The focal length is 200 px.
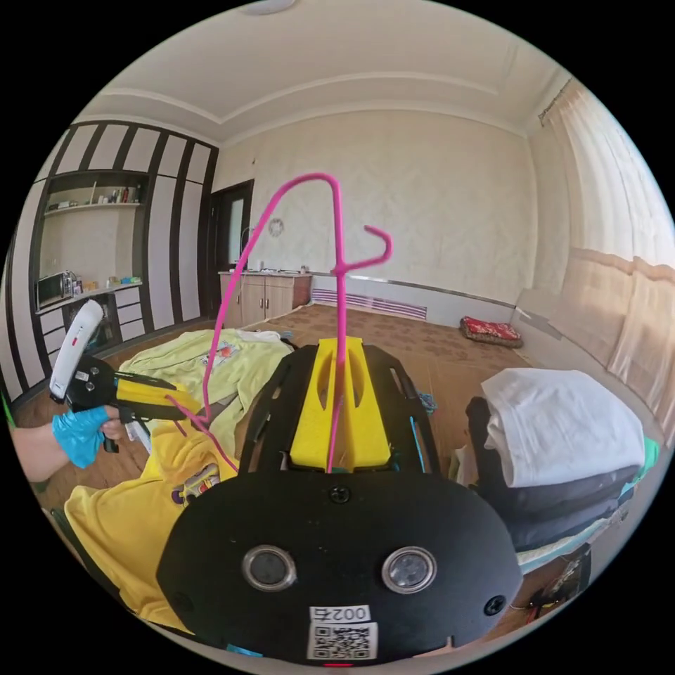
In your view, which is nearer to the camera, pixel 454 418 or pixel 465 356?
pixel 454 418

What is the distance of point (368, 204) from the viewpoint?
74.03 inches

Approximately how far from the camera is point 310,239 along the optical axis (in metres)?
2.213

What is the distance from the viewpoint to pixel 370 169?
5.659 feet

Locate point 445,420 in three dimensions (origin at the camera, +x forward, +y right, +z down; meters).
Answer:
(0.607, 0.371, 0.275)

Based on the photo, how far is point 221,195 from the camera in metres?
2.451

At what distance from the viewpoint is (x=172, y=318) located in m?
2.465

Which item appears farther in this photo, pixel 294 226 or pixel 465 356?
pixel 294 226

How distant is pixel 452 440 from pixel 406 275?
6.039 ft

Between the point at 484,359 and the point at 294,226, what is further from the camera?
the point at 294,226

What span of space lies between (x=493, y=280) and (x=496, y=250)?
32.7 centimetres

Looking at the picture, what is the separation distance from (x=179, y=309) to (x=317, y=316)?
99.21 inches

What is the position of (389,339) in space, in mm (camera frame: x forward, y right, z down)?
(1364, 349, -14)

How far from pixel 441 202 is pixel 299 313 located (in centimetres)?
191.3

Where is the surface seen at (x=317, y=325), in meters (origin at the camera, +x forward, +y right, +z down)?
(1.551, -0.180, -0.132)

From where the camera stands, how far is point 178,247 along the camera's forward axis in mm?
2258

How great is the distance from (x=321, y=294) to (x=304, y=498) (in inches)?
93.83

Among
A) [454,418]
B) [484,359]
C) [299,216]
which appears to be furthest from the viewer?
[299,216]

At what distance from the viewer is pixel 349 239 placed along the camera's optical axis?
2.067 m

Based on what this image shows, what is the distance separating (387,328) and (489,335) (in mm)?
985

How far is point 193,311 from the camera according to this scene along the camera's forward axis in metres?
2.821

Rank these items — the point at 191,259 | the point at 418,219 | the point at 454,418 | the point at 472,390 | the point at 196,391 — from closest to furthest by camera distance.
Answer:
the point at 196,391
the point at 454,418
the point at 472,390
the point at 418,219
the point at 191,259

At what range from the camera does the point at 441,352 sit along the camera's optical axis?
123.1 cm
